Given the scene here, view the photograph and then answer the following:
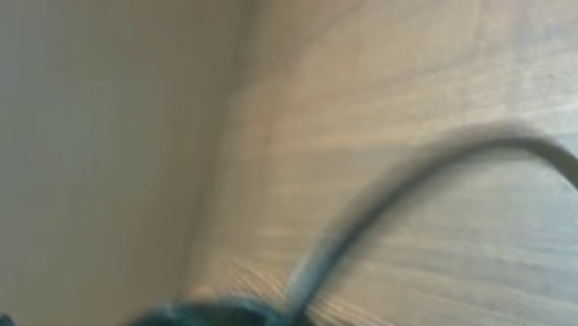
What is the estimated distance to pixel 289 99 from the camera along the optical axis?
66.3 cm

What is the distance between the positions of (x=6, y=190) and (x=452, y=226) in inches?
27.76

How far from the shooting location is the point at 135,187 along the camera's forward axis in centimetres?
90.5

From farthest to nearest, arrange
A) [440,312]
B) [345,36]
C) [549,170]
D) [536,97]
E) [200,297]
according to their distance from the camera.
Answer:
[200,297], [345,36], [440,312], [536,97], [549,170]

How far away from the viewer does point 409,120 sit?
423 millimetres

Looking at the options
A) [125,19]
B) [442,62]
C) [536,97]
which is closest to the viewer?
[536,97]

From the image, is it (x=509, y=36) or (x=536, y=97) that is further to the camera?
(x=509, y=36)

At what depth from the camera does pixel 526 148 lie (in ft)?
1.02

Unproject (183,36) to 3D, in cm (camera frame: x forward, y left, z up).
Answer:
(93.0, 15.9, 19.1)

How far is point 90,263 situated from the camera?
0.88 metres

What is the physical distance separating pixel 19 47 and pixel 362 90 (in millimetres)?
577

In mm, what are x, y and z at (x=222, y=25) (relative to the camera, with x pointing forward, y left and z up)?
(949, 102, 212)

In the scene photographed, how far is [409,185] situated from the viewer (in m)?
0.40

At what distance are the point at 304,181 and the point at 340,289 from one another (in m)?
0.14

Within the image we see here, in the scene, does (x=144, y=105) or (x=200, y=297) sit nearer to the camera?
(x=200, y=297)

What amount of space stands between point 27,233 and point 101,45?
0.29 meters

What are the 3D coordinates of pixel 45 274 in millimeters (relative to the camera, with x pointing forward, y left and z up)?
(864, 354, -163)

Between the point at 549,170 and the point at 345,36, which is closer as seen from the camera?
the point at 549,170

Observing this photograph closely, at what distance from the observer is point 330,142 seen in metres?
0.54

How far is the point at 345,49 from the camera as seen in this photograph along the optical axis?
55.9 cm

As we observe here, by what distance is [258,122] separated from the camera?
754 millimetres

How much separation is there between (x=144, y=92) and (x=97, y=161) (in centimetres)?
12.4

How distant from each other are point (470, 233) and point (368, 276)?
10.7cm
